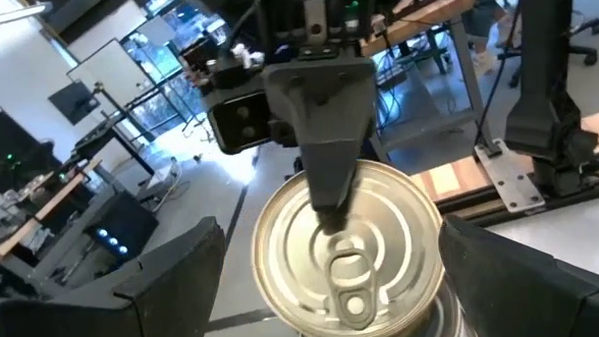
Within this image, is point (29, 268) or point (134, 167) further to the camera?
point (134, 167)

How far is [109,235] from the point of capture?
281.3 centimetres

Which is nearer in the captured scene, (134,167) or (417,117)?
(417,117)

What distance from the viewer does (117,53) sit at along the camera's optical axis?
419.6 cm

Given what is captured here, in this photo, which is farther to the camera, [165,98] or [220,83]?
[165,98]

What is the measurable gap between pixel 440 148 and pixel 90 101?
3201 mm

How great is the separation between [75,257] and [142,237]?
0.548 metres

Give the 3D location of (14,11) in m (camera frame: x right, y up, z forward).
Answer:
(-2.839, 1.564, 3.328)

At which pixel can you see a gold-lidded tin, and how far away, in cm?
[344,261], 13.7 cm

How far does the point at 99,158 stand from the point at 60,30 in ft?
6.390

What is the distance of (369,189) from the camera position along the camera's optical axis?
15.3cm

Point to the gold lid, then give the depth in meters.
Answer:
[298, 258], 0.142 meters

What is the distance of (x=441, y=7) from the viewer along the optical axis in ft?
4.779

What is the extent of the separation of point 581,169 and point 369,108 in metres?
0.479

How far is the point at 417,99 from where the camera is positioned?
2.330m

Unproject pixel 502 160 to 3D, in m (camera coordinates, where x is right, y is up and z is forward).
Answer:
(0.363, 0.015, 0.583)

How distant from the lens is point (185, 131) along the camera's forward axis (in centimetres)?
494.1

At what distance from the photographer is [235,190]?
292.4cm

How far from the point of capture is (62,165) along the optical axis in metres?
3.032
